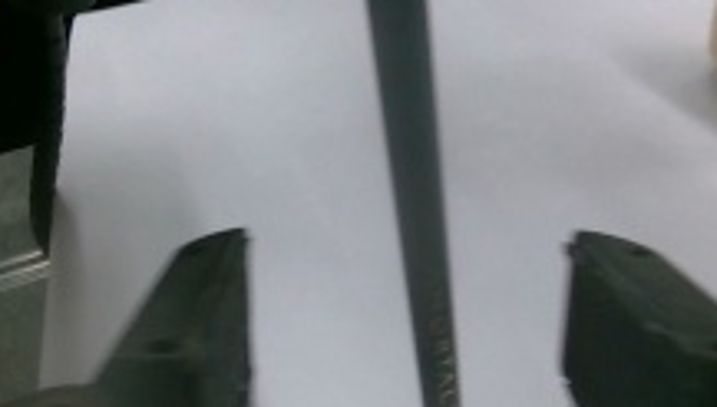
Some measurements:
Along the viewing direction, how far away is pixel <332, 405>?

About 217 mm.

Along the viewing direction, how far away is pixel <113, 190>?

About 327 mm.

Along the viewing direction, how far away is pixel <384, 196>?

About 294 mm.

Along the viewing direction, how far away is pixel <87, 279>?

About 280 mm.

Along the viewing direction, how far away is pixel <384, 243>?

About 272 mm.

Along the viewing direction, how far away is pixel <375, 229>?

About 279 mm.

